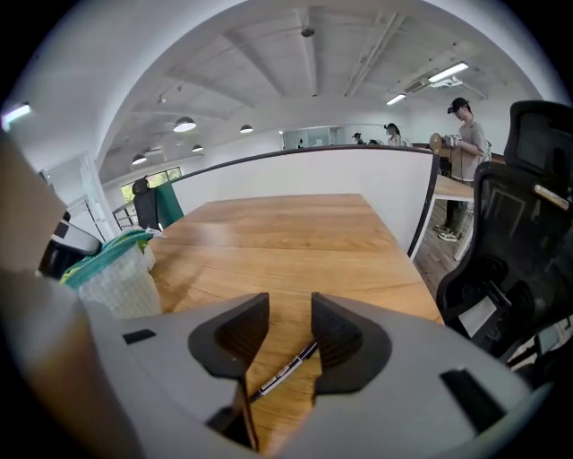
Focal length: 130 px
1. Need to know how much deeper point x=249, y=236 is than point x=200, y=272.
~4.8 inches
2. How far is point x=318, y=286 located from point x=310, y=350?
~4.4 inches
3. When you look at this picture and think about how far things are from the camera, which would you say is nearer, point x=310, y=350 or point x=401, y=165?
Point x=310, y=350
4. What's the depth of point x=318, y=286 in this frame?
~9.3 inches
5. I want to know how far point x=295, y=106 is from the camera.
~163.8 inches
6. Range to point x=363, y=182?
~24.8 inches
